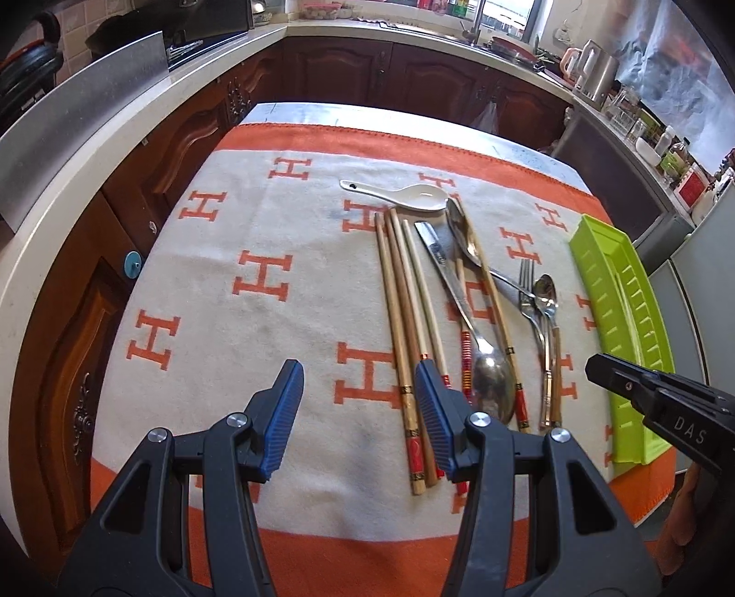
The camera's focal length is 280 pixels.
[request] In terms of distance to the camera, which is greater: the point at (357, 80) or the point at (434, 255)?
[reply] point at (357, 80)
[request] What's the camera's distance to the point at (337, 524) (mm)? Number only.
[reply] 132
[request] Verify: the point at (353, 170) has smaller depth from the camera than the point at (273, 93). Yes or no?
[reply] Yes
[request] depth from camera for the point at (285, 198)
[mm] Number only.
[reply] 270
